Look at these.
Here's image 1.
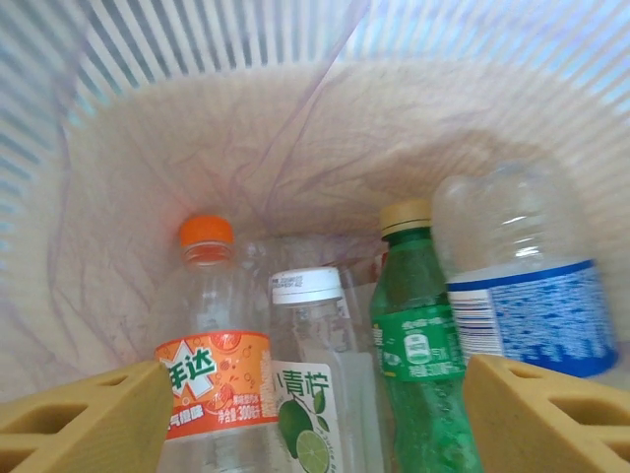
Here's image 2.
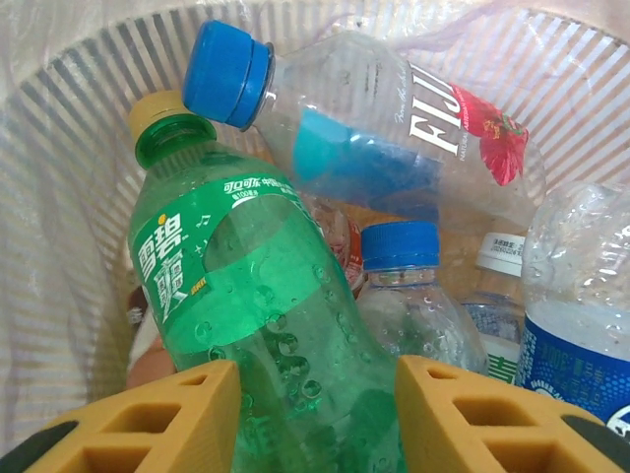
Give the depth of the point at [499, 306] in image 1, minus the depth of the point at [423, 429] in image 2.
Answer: 0.081 m.
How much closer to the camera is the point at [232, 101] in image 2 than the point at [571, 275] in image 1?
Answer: 0.020 m.
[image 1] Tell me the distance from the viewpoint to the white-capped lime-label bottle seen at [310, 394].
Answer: 0.202 m.
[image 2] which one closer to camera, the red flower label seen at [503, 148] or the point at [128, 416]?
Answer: The point at [128, 416].
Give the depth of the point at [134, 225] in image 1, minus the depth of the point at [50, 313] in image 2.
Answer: 0.030 m.
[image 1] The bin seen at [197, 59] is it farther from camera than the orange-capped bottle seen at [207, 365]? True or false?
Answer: False.
